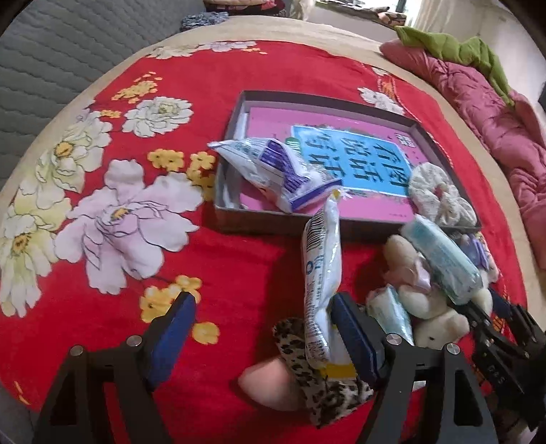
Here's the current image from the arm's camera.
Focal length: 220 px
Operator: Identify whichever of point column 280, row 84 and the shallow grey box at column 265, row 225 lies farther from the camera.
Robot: Point column 280, row 84 is the farther one.
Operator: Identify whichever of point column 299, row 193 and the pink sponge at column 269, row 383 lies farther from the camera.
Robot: Point column 299, row 193 is the farther one.
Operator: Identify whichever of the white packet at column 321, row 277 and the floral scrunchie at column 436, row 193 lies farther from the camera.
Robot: The floral scrunchie is the farther one.
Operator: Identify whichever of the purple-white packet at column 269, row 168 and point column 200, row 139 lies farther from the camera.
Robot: Point column 200, row 139 is the farther one.
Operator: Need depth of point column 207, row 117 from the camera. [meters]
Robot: It's roughly 0.270 m from the lens.
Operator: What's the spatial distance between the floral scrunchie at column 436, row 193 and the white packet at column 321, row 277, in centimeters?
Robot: roughly 22.1 cm
